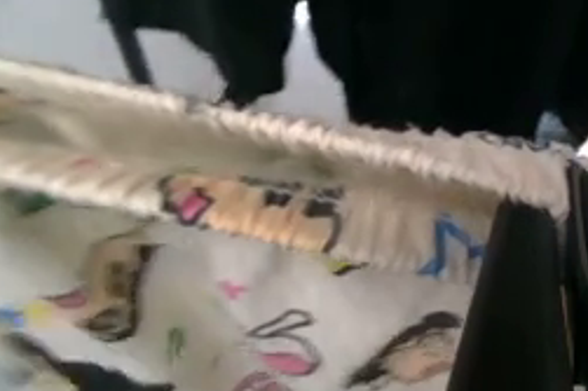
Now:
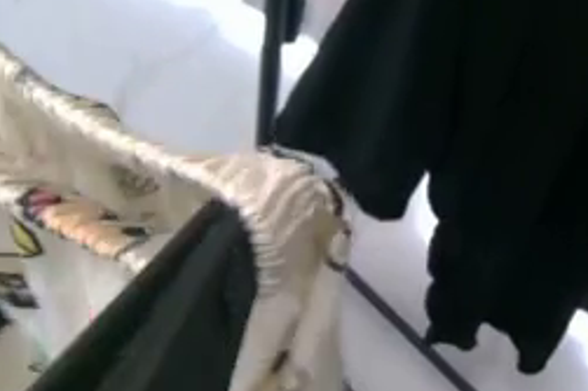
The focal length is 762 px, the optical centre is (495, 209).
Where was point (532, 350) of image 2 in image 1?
hidden
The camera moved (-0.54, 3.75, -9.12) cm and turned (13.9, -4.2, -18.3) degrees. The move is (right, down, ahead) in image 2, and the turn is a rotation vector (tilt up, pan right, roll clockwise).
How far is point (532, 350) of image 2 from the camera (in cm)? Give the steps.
In image 1: hidden, so can't triangulate
Estimated depth ≈ 83.3 cm
